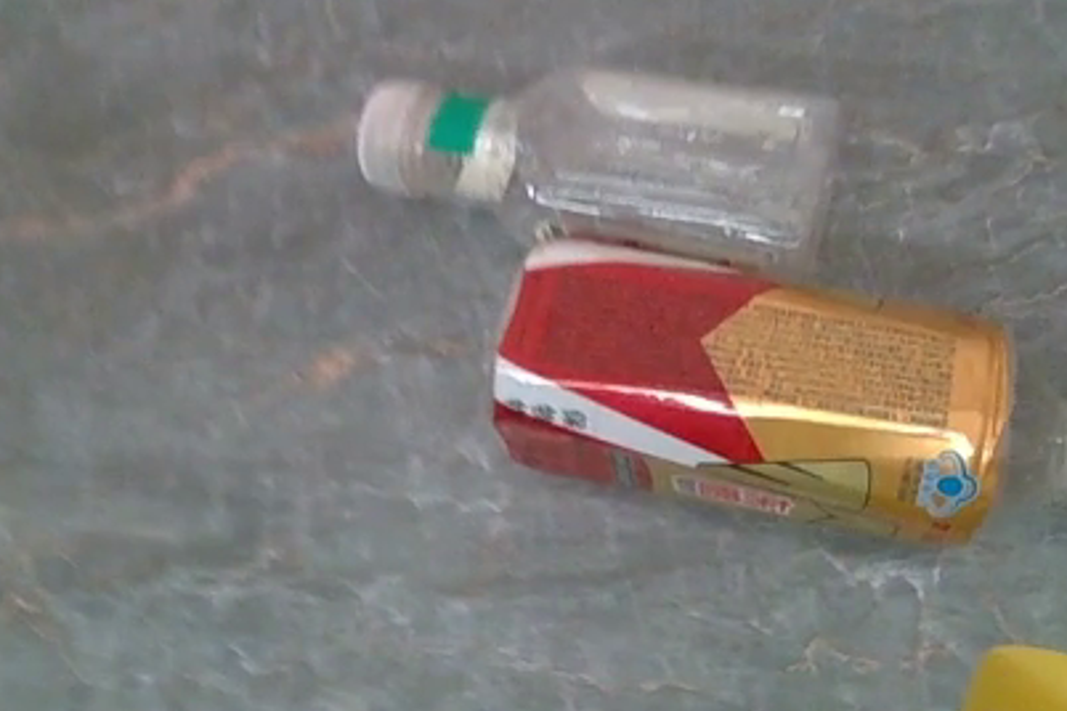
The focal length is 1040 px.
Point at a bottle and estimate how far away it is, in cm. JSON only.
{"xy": [680, 168], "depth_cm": 32.5}
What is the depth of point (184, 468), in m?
0.397
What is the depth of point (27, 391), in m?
0.429
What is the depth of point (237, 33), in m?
0.466
